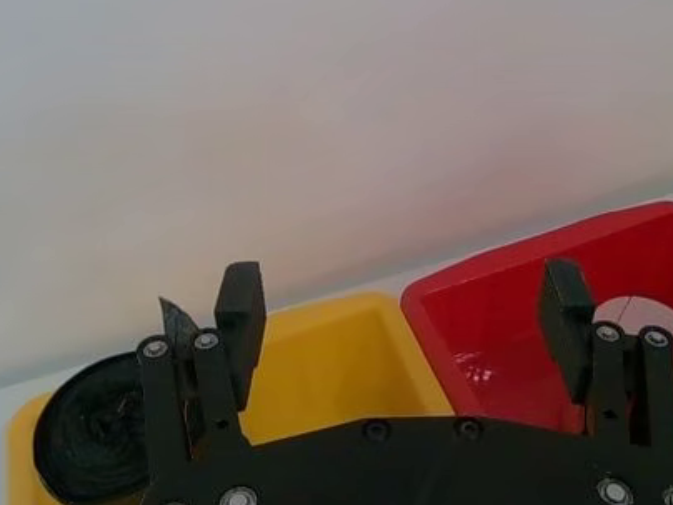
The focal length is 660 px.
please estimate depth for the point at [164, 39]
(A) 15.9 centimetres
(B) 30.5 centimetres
(B)
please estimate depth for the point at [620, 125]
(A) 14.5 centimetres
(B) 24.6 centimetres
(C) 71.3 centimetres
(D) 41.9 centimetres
(D)
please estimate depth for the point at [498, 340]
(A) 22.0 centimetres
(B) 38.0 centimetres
(B)
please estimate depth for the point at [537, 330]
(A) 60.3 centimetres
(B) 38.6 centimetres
(B)
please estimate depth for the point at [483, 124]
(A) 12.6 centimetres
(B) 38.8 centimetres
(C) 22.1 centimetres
(B)
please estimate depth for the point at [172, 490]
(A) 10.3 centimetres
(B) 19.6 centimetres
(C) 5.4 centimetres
(A)
